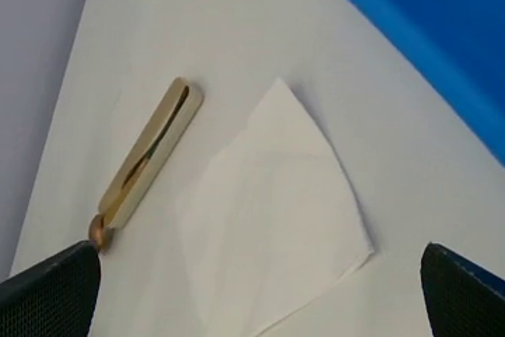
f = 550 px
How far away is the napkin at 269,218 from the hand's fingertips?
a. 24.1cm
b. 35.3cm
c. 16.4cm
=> b
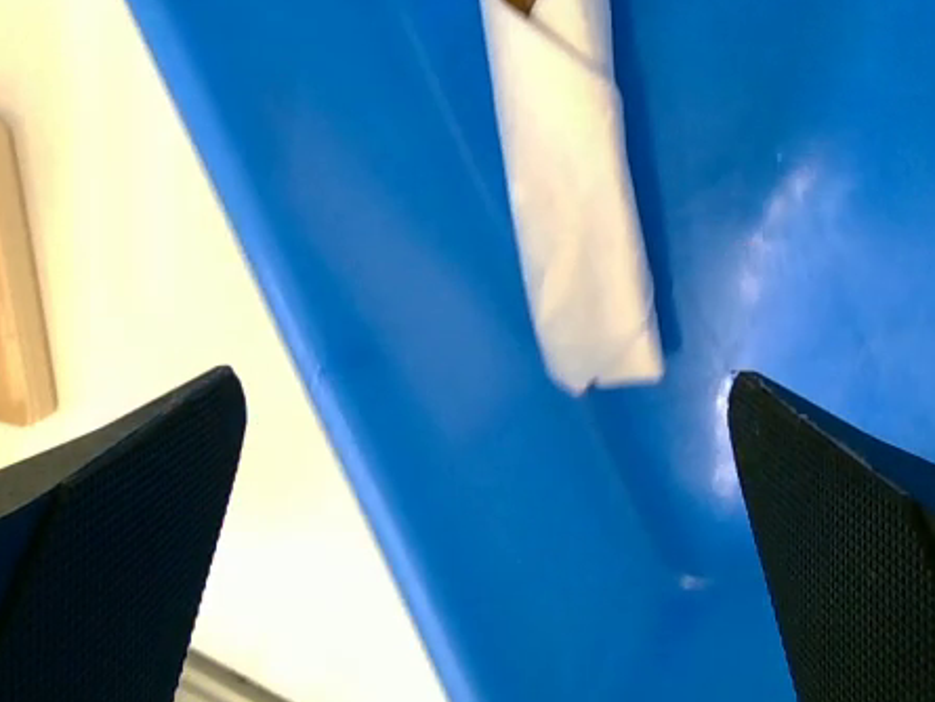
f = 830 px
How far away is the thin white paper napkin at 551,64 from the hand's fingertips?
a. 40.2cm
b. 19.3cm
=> b
